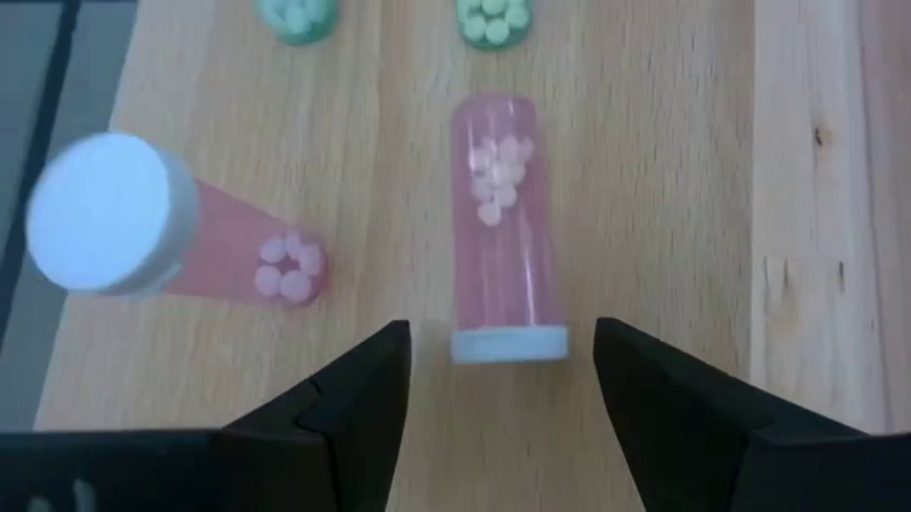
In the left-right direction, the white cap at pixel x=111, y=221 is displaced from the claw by 6.4cm left.
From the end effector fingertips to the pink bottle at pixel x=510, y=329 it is 0.4cm.
